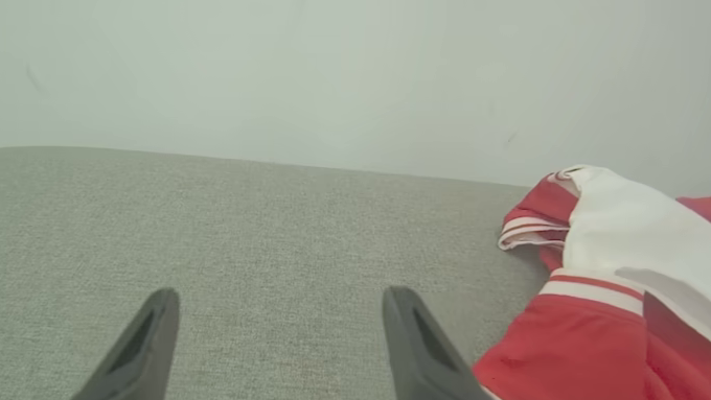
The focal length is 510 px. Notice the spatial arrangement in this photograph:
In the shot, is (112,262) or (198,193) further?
(198,193)

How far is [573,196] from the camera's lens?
0.348 m

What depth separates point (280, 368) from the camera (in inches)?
9.16

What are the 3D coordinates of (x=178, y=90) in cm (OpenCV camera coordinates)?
(-21.7, -13.6, 62.8)

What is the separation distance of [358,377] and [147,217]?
198mm

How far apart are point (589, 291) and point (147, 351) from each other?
219 millimetres

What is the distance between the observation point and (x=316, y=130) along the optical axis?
665mm

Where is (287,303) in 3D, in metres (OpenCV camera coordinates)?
(-0.037, 0.057, 0.275)

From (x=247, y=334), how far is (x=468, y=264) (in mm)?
159

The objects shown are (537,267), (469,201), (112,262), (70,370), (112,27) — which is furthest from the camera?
(112,27)

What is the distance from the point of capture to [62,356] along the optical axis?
0.715ft

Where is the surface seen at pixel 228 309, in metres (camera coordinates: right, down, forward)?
(-0.068, 0.058, 0.264)

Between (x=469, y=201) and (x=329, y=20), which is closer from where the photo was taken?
(x=469, y=201)

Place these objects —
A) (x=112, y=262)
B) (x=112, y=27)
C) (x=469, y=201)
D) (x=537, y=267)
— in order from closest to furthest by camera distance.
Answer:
(x=112, y=262)
(x=537, y=267)
(x=469, y=201)
(x=112, y=27)

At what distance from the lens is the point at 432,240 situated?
14.36 inches

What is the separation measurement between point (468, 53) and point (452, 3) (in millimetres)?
59

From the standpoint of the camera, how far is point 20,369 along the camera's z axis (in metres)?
0.208

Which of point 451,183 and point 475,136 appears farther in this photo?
point 475,136

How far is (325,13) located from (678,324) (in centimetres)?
47.9

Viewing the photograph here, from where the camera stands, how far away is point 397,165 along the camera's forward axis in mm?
692

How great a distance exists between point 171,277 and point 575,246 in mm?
224

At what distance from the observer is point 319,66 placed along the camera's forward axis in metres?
0.637

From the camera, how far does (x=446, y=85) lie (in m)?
0.662
